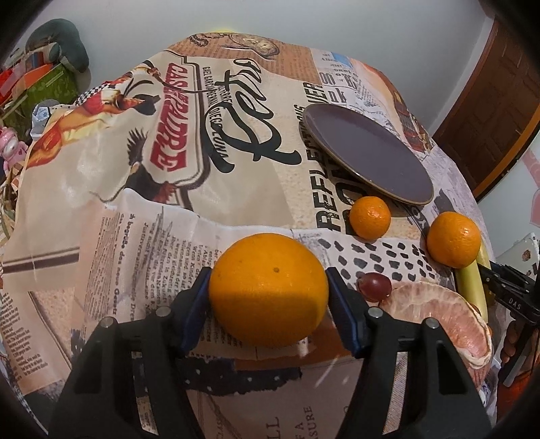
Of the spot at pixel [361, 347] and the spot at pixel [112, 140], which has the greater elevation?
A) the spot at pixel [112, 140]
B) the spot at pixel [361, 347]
B) the spot at pixel [361, 347]
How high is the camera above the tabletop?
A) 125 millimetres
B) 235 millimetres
A) 125 millimetres
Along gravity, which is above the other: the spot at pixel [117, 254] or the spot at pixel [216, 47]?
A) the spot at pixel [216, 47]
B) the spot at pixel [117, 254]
A) the spot at pixel [216, 47]
